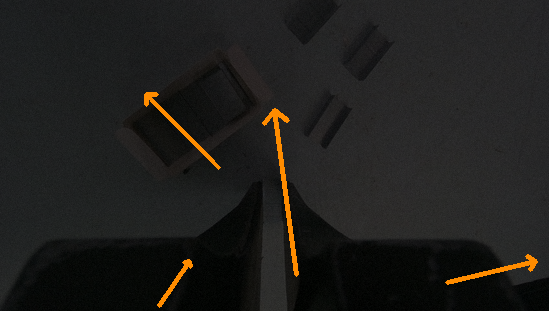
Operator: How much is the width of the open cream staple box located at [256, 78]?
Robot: About 34 millimetres, judging by the image.
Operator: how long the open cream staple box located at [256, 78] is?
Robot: 66 millimetres, roughly.
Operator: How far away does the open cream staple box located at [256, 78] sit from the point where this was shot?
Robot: Maybe 125 millimetres.
